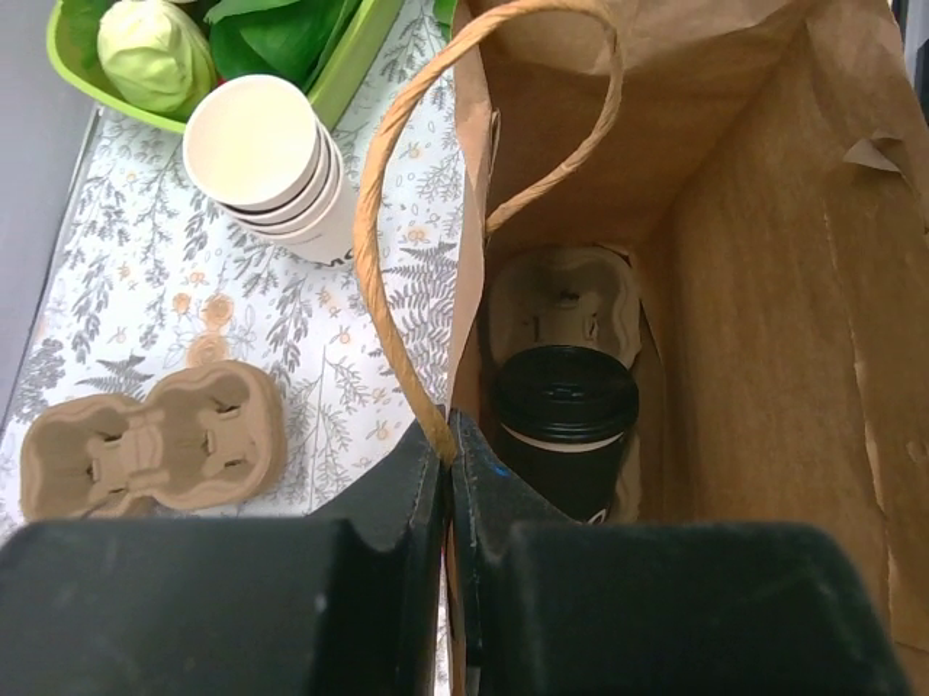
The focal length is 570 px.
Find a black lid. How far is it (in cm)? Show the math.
Pixel: (569, 395)
Edges: (494, 394), (637, 394)
Size in the image = 637 - 494 = 143 px
True size ≈ 8.2 cm
Depth = focal length × true size / size in the image = 570 × 8.2 / 143 = 32.7 cm
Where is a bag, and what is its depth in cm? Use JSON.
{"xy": [756, 180], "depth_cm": 25.0}
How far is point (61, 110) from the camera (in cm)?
55.2
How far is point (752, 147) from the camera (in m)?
0.25
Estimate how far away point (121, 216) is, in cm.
54.4
